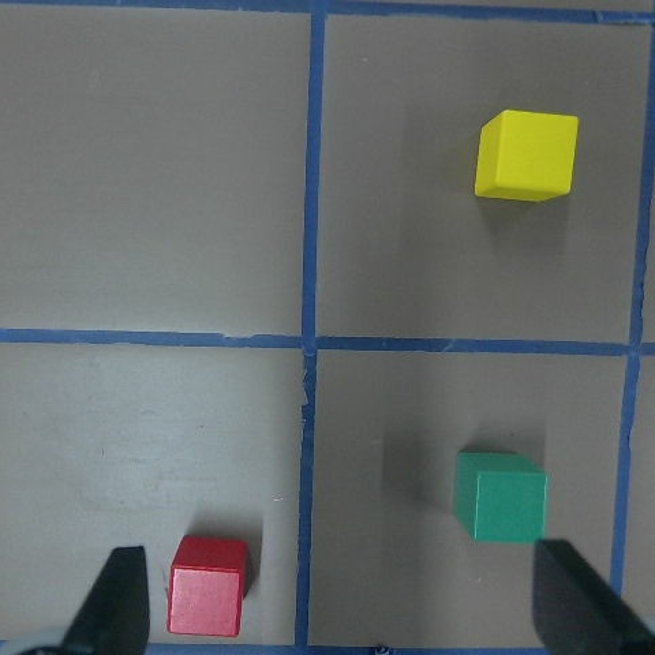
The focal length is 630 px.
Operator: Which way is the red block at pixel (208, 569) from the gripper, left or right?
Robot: left
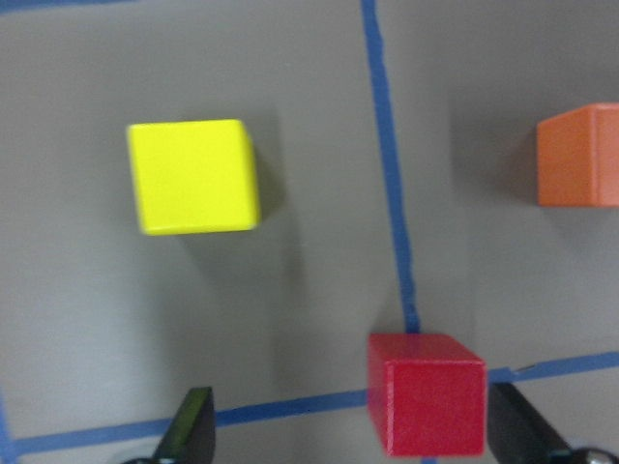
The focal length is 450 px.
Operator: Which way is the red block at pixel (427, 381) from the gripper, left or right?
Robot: right
